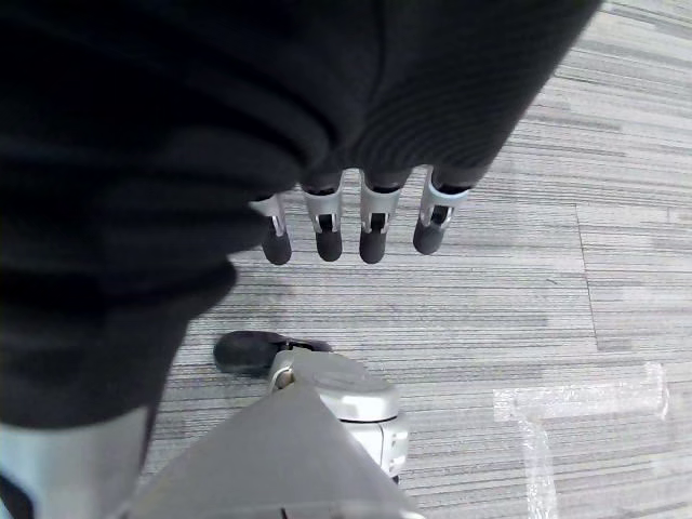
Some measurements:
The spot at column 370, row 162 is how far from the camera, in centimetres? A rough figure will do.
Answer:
10 centimetres
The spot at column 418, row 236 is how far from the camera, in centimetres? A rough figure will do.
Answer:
18 centimetres
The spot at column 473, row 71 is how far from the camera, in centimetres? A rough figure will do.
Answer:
7 centimetres
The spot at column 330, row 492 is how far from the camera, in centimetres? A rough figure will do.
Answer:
12 centimetres
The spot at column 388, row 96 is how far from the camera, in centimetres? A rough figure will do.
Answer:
7 centimetres
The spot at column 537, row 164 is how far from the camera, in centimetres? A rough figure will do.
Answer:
73 centimetres
